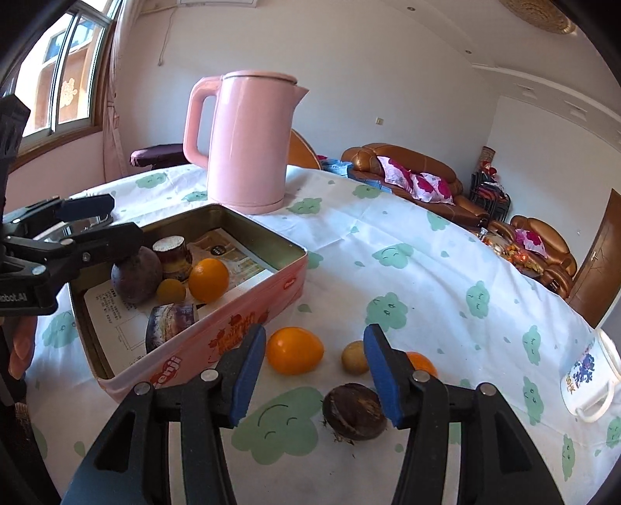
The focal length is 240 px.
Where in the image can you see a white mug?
(590,383)

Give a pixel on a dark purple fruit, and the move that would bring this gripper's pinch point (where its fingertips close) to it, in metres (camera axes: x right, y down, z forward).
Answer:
(136,276), offset (-0.144, -0.030, 0.025)

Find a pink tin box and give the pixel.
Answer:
[241,334]

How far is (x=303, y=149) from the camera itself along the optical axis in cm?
123.3

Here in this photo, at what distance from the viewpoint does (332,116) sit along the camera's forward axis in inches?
87.20

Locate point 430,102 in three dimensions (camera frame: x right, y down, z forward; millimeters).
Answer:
(1607, -2262, 2396)

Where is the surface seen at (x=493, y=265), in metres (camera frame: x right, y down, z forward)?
(0.278, -0.003, 0.291)

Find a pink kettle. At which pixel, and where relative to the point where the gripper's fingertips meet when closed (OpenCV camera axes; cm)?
(248, 144), offset (-9.6, -21.8, 17.9)

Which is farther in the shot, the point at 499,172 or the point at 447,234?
the point at 499,172

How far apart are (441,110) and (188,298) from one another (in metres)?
3.782

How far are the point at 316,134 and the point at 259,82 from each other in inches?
92.84

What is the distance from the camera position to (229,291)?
0.709ft

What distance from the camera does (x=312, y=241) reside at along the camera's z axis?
12.64 inches

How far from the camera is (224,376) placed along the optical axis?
7.4 centimetres

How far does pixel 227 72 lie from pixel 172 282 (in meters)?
2.435

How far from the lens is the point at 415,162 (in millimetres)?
2596

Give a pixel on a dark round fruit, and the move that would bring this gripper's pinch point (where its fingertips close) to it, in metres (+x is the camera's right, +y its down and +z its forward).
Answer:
(355, 406), offset (0.024, 0.045, -0.007)

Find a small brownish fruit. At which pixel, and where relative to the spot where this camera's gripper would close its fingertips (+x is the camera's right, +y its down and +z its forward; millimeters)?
(354, 362), offset (29, 33, 35)

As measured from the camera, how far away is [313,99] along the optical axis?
80.28 inches

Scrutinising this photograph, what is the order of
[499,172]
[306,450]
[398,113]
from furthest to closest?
[499,172], [398,113], [306,450]

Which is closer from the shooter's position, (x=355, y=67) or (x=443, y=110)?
(x=355, y=67)

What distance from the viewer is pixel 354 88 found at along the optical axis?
6.795 feet

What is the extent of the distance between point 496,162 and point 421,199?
2.516m
